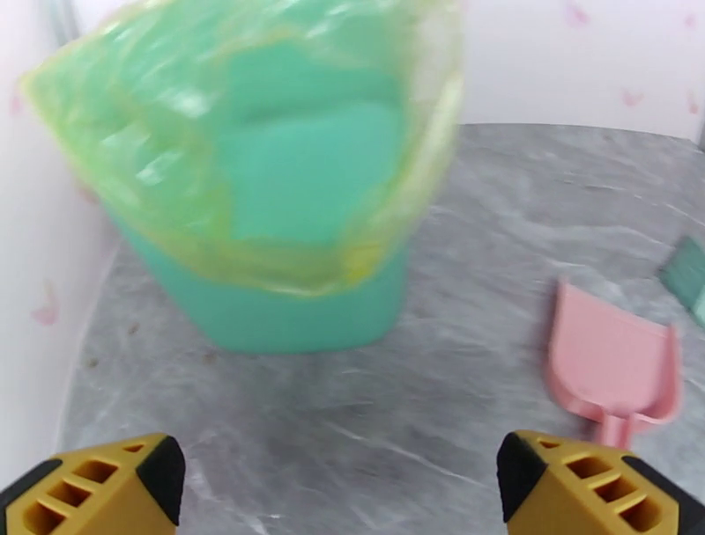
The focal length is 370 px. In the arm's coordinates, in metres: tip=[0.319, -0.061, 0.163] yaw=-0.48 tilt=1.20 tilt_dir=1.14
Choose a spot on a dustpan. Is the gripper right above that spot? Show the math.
Dustpan: pixel (612, 374)
Spot straight below the gripper: (377, 506)
Error right in the picture ≈ 0.205 m
Error up in the picture ≈ 0.072 m
Picture right, in the arm's axes = (cos(yaw), sin(yaw)) = (cos(-0.48), sin(-0.48)) = (0.887, -0.462)
Picture up, in the arm's axes = (-sin(yaw), cos(yaw)) = (0.462, 0.887)
Move = error right * picture right + error up * picture up = 0.205 * (0.887, -0.462) + 0.072 * (0.462, 0.887) = (0.215, -0.031) m
Target = tip + move = (0.319, -0.061) + (0.215, -0.031) = (0.534, -0.092) m
Distance to move = sqrt(0.215^2 + (-0.031)^2) = 0.217 m
Lined up (within 0.02 m)? 0.217 >= 0.02, so no
